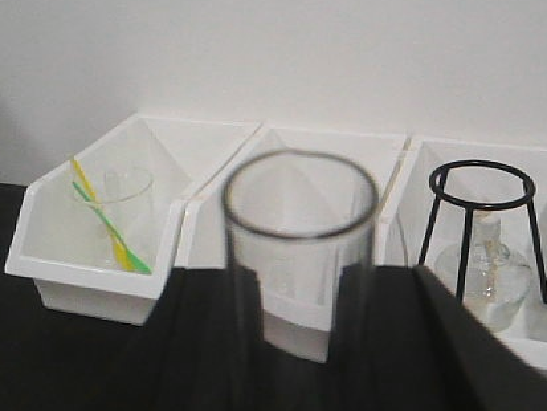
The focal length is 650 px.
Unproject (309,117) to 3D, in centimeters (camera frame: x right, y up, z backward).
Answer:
(3.9, 9.4, -69.1)

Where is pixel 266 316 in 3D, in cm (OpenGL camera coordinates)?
(-0.1, -1.7, -10.6)

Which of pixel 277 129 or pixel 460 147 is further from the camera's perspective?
pixel 277 129

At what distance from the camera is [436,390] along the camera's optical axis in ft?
0.287

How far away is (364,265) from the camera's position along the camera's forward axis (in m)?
0.108

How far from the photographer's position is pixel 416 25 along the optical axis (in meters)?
0.606

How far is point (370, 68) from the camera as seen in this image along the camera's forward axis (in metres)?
0.642

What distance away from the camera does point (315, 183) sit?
0.131m

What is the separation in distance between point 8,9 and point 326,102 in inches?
15.27

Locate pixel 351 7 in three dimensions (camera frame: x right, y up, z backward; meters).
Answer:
(0.076, 0.192, -0.618)

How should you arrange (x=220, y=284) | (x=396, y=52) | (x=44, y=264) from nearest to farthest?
(x=220, y=284)
(x=44, y=264)
(x=396, y=52)

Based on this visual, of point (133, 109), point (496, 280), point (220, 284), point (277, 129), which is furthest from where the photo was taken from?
point (133, 109)

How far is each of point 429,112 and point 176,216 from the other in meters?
0.273

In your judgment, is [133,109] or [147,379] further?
[133,109]

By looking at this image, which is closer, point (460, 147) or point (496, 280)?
point (496, 280)

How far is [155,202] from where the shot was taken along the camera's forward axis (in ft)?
2.341

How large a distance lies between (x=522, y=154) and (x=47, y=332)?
1.544 ft

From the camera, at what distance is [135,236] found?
652 mm

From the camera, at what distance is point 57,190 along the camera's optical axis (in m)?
0.622

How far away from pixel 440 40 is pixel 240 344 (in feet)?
1.841

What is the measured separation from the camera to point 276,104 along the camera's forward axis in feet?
2.287

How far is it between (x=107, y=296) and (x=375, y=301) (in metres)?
0.514

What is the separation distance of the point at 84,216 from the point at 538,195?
439mm
